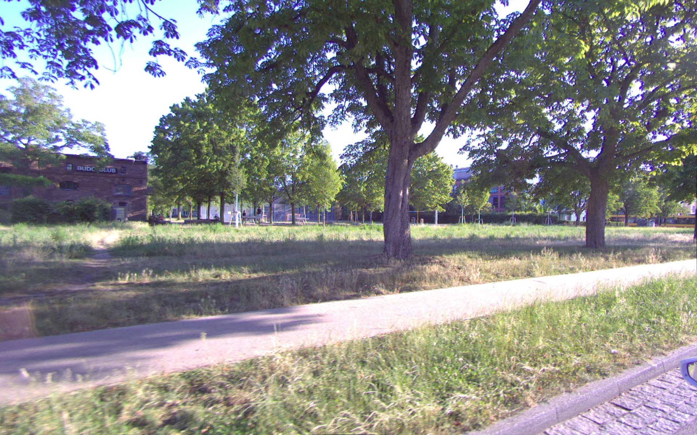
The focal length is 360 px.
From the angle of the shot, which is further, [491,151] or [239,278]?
[491,151]

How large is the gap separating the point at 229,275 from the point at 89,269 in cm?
334

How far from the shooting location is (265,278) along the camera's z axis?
6485 millimetres

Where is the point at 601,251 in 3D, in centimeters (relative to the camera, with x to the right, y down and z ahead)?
(860, 104, 1227)

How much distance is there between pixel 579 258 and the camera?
10722 millimetres

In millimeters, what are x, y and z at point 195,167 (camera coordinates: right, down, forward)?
(-11434, -3699, 26198)

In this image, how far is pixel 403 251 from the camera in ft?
30.2

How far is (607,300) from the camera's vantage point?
6.04 m

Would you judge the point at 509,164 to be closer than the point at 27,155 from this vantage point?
Yes

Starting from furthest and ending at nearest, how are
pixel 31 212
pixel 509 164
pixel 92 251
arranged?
pixel 31 212, pixel 509 164, pixel 92 251

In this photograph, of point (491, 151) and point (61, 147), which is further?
point (61, 147)

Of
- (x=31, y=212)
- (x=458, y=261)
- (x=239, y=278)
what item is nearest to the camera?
(x=239, y=278)

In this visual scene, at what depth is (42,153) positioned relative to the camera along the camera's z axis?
29633 millimetres

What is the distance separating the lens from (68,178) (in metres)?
36.1

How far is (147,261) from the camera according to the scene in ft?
27.2

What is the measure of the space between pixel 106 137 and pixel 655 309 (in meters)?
40.7

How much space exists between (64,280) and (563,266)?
11.5 m

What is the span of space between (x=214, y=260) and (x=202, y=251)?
1569 mm

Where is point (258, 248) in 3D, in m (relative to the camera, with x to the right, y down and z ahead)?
(-2.73, 0.82, 10.52)

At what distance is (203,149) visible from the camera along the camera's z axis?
2696 cm

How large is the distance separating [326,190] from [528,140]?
15783mm

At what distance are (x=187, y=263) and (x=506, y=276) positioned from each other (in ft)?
24.4

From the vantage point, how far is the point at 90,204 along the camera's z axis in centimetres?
2503
